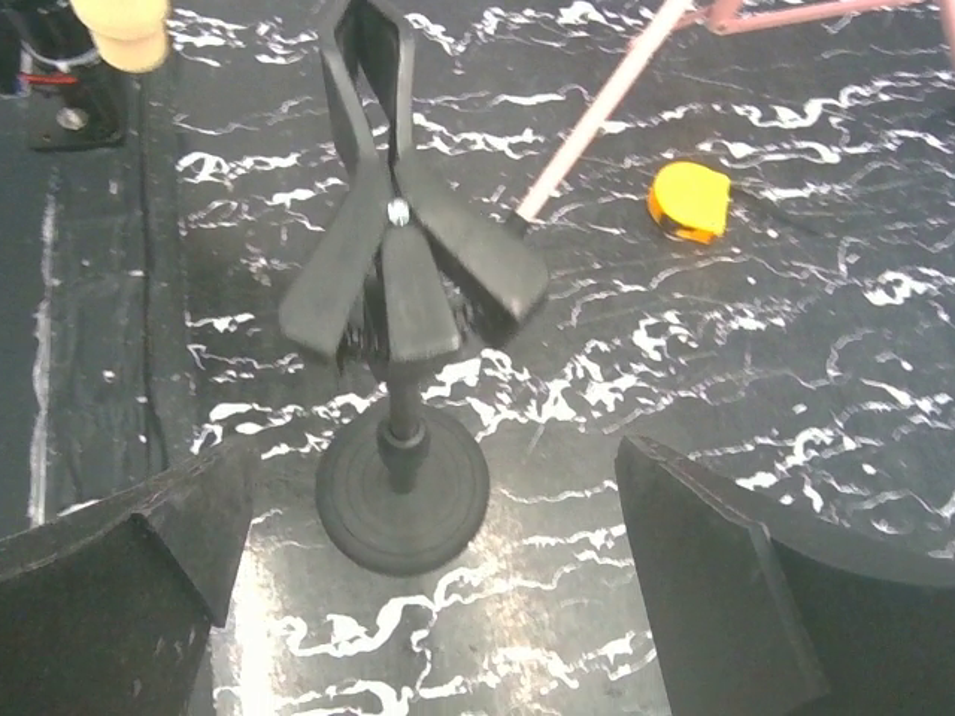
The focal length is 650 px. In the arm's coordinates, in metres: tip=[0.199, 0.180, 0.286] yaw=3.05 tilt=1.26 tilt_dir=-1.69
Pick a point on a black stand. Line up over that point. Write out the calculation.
Black stand: pixel (385, 525)
Going straight down, the gripper lands at: (404, 559)
Gap right in the picture ≈ -0.012 m
Gap up in the picture ≈ 0.020 m
Picture right, in the arm's axes = (cos(yaw), sin(yaw)) = (cos(3.05), sin(3.05)) = (-0.996, 0.091)
Picture up, in the arm's axes = (-sin(yaw), cos(yaw)) = (-0.091, -0.996)
Move = gap right * picture right + gap up * picture up = -0.012 * (-0.996, 0.091) + 0.020 * (-0.091, -0.996) = (0.010, -0.021) m
Goal = tip + move = (0.199, 0.180) + (0.010, -0.021) = (0.209, 0.159) m
Distance to move = sqrt(0.010^2 + (-0.021)^2) = 0.023 m
Already lined up (within 0.02 m)? 0.023 >= 0.02, so no
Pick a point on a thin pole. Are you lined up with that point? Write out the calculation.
Thin pole: pixel (648, 44)
Going straight down, the gripper lands at: (404, 559)
Gap right in the picture ≈ 0.147 m
Gap up in the picture ≈ 0.303 m
Picture right, in the arm's axes = (cos(yaw), sin(yaw)) = (cos(3.05), sin(3.05)) = (-0.996, 0.091)
Picture up, in the arm's axes = (-sin(yaw), cos(yaw)) = (-0.091, -0.996)
Move = gap right * picture right + gap up * picture up = 0.147 * (-0.996, 0.091) + 0.303 * (-0.091, -0.996) = (-0.174, -0.288) m
Goal = tip + move = (0.199, 0.180) + (-0.174, -0.288) = (0.025, -0.108) m
Distance to move = sqrt((-0.174)^2 + (-0.288)^2) = 0.336 m
Lined up (within 0.02 m)? 0.336 >= 0.02, so no
